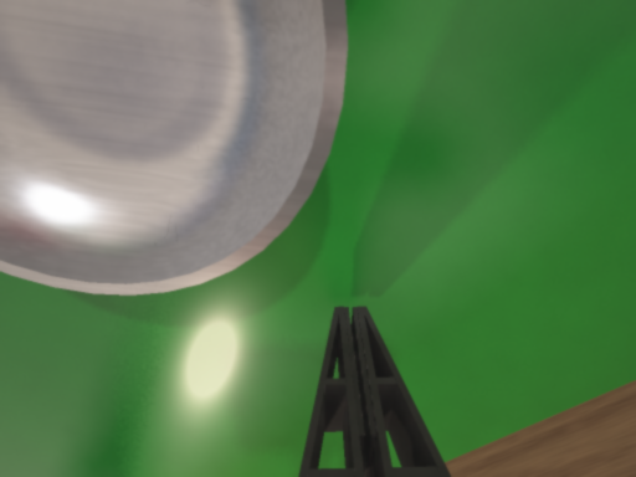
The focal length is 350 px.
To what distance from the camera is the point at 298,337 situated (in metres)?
0.116

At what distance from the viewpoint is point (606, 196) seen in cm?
8.7

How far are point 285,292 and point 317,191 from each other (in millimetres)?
35

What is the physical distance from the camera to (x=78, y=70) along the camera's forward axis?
68mm

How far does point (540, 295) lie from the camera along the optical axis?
0.105 metres

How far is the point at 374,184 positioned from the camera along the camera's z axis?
3.36 inches

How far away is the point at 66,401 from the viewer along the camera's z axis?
0.136 m

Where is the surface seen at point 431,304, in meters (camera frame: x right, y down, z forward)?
(0.035, 0.020, 0.107)

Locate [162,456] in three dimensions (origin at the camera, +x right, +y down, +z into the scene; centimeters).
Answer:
(-7.1, 10.0, 16.0)

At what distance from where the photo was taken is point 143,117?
73mm

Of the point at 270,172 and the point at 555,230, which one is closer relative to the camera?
the point at 270,172

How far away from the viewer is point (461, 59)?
0.231ft

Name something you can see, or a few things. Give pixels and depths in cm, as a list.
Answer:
- bowl [160,134]: 7.5 cm

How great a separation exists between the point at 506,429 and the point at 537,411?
16 mm

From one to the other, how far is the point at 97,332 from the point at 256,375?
0.055 metres

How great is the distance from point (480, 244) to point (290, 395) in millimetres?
89

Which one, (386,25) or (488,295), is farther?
(488,295)

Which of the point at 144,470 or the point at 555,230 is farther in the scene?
the point at 144,470
